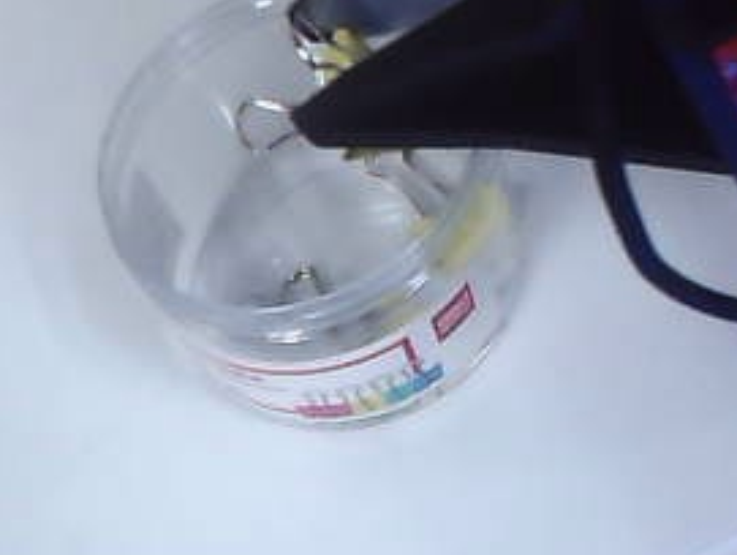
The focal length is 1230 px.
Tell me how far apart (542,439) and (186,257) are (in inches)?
4.71

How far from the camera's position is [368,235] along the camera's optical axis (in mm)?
364

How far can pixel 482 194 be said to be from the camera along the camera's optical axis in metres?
0.297

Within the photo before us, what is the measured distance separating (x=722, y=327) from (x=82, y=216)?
7.81 inches

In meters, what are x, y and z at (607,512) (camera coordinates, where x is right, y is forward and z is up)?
(0.060, 0.308, -0.059)

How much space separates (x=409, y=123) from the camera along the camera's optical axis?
0.777 ft

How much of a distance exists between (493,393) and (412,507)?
0.038 m

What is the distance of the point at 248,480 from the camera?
335 mm

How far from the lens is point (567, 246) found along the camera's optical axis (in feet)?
1.143

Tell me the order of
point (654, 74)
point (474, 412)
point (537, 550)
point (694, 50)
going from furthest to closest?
1. point (474, 412)
2. point (537, 550)
3. point (654, 74)
4. point (694, 50)

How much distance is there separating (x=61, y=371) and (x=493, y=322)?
0.133 m

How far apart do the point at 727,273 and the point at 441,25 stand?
0.469 feet

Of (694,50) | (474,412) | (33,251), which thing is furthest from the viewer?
(33,251)

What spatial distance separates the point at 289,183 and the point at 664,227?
112 mm

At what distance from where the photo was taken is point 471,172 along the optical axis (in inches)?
11.46

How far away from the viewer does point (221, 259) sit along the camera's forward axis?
0.371 meters

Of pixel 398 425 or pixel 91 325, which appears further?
pixel 91 325

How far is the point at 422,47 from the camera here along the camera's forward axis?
0.747 ft

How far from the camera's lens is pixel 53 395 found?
36.4 centimetres

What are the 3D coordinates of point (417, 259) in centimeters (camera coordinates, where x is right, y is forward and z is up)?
(1.1, 28.7, 0.4)

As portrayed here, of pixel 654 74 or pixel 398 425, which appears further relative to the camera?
pixel 398 425

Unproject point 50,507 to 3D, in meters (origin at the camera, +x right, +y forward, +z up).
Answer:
(-0.091, 0.345, -0.066)
